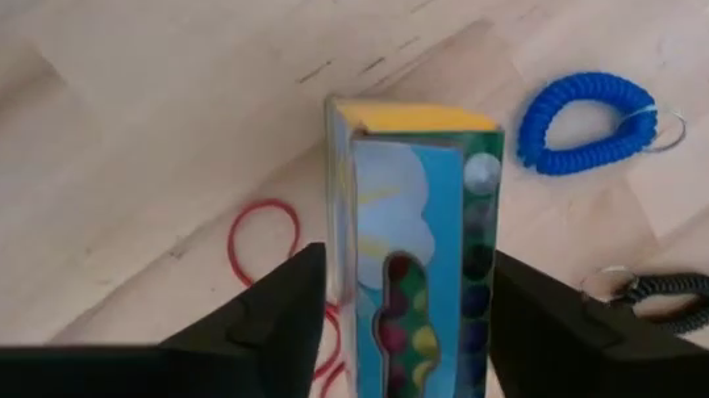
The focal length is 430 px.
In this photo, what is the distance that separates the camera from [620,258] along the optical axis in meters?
0.195

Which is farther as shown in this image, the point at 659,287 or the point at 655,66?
the point at 659,287

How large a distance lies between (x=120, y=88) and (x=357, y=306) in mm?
126

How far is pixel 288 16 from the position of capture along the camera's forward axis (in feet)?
0.496

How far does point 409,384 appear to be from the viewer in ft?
0.266

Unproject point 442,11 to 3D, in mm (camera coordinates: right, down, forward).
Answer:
(33, -70, 157)

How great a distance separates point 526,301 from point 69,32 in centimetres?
16.4

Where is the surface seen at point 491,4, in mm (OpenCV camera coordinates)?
(52, -73, 158)

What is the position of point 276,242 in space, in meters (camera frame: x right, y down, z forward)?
(-0.031, 0.018, 0.174)

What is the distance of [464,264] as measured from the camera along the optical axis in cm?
7.5

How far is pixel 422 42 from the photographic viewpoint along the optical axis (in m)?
0.159

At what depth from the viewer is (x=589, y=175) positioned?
0.597 feet

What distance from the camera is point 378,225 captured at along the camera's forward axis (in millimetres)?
73

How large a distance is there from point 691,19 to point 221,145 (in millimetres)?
195

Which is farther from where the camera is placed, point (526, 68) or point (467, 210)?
point (526, 68)

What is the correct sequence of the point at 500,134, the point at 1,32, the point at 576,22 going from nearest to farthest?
1. the point at 500,134
2. the point at 1,32
3. the point at 576,22

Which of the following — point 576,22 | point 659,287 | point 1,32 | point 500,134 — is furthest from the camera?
point 659,287

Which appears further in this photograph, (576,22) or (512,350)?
(576,22)

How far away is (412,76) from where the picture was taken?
162 millimetres

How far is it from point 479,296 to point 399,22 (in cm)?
11.4

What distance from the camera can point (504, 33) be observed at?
161 millimetres

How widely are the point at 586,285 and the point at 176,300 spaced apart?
7.17 inches

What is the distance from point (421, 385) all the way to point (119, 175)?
0.443 feet
